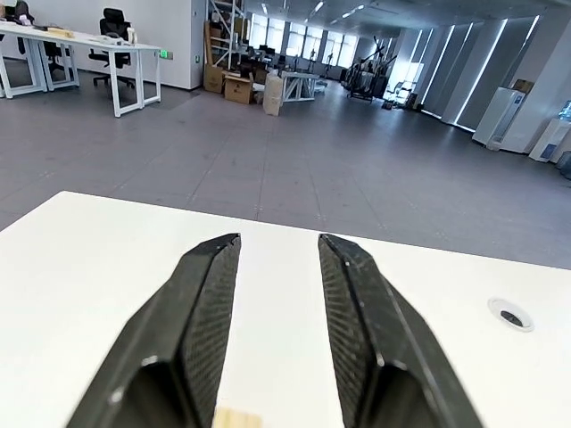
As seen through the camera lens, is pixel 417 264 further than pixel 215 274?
Yes

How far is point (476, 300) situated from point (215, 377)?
17.76 inches

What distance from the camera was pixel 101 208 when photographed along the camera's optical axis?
41.7 centimetres

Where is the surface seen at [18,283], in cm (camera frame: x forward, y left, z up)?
(28.4, 28.3, -5.9)

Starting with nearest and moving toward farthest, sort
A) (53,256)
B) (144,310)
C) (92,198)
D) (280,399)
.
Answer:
(144,310)
(280,399)
(53,256)
(92,198)

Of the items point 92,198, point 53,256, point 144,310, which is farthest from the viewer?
point 92,198

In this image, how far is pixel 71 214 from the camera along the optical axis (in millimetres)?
391

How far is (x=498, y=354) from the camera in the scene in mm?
321

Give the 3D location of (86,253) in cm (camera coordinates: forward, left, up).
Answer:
(33.7, 24.7, -3.2)

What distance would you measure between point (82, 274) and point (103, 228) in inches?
3.56

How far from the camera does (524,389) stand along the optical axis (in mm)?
288

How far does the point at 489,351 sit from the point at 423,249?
197 mm

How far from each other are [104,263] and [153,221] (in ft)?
0.33

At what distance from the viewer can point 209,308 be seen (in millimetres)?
65

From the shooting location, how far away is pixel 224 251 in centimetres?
7.9

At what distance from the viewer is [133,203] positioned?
0.44 meters

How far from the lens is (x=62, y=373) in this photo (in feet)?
0.73

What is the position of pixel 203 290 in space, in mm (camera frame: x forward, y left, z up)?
(63, 19, -15)

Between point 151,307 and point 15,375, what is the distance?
265mm

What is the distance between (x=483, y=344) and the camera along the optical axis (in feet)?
1.08

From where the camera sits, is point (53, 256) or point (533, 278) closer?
point (53, 256)

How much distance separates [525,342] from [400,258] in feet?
0.61

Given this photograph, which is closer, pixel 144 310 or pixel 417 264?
pixel 144 310
